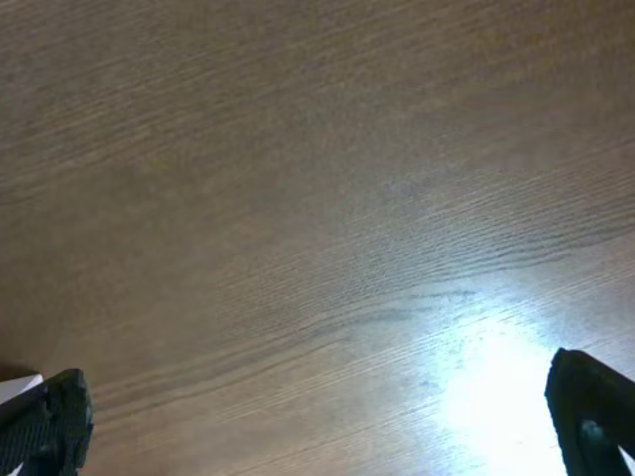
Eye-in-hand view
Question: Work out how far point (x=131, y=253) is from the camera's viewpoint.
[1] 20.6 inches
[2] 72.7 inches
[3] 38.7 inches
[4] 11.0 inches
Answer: [4] 11.0 inches

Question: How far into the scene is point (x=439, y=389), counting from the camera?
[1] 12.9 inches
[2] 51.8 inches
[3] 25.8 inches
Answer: [1] 12.9 inches

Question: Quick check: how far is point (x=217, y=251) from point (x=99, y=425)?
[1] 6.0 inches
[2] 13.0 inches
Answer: [1] 6.0 inches

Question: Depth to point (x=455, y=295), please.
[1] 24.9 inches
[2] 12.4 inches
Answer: [2] 12.4 inches

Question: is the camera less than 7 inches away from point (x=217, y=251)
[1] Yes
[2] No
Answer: [2] No

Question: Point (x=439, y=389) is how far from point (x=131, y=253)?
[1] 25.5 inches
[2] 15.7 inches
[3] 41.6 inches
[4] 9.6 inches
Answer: [4] 9.6 inches

